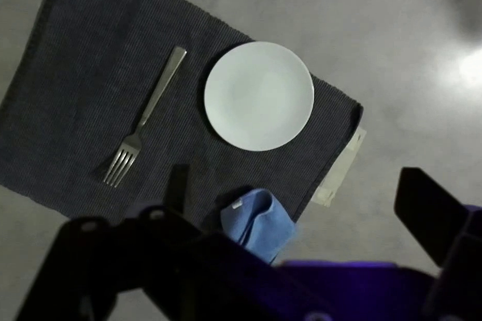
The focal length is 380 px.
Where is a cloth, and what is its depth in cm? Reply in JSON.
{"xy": [113, 22], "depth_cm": 47.6}
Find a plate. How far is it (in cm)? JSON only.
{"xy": [260, 88], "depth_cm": 49.0}
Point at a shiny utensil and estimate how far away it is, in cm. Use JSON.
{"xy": [131, 145], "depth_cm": 49.8}
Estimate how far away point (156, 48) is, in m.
0.482
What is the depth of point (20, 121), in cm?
49.8
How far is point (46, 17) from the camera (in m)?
0.477
